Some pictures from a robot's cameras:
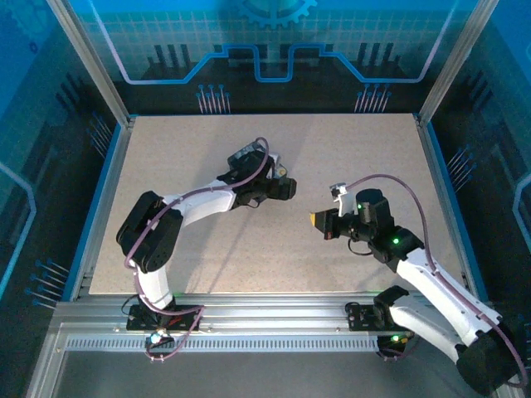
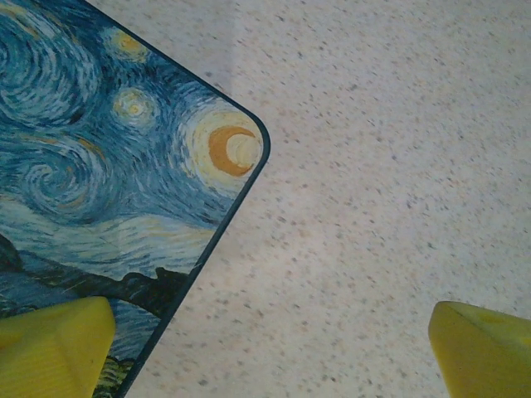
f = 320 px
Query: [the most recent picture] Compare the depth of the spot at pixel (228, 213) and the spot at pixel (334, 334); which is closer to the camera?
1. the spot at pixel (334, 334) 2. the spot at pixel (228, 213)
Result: 2
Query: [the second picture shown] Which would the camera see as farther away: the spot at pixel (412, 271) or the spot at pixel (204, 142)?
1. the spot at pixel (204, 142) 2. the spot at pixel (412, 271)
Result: 2
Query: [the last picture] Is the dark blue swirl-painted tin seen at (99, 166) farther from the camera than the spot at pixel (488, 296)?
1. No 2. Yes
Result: 1
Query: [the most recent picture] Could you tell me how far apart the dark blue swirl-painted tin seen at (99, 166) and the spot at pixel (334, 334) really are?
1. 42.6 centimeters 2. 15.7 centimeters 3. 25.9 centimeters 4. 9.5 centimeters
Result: 2
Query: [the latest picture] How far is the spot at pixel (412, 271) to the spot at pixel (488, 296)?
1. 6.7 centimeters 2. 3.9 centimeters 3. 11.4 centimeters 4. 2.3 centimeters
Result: 1
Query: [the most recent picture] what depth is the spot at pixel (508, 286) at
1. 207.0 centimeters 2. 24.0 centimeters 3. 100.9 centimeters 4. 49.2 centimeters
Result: 2
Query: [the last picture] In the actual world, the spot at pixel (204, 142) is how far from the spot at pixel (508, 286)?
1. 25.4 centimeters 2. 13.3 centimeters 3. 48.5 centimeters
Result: 1
